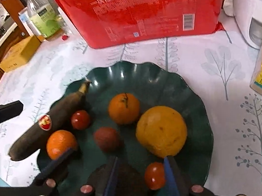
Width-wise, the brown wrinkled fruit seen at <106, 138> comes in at 2.7 centimeters.
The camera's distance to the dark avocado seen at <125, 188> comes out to 12.3 centimeters.
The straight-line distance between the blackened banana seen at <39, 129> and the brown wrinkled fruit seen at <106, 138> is 10.6 centimeters.
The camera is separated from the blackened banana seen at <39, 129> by 17.8 centimeters.
